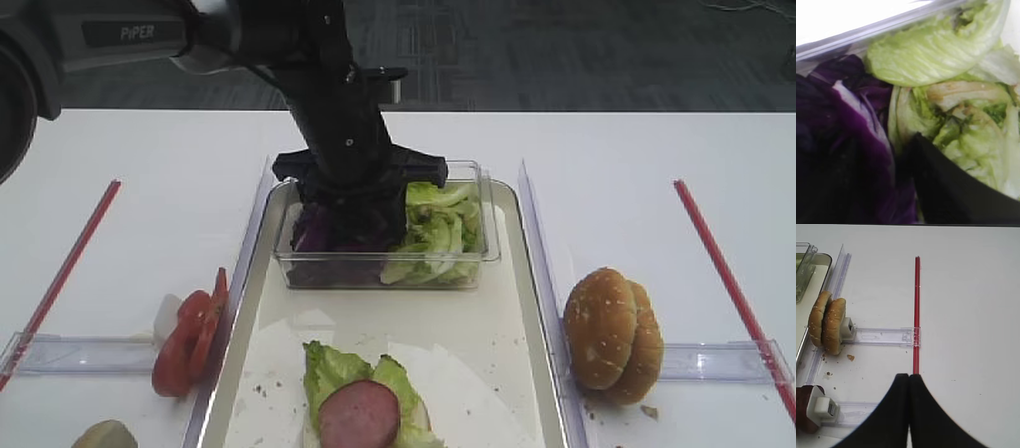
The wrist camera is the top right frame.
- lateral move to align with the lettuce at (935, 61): 2.5 cm right
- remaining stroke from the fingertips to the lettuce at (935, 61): 1.2 cm
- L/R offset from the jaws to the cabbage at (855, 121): 1.5 cm left
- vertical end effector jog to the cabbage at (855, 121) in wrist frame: 2.0 cm up
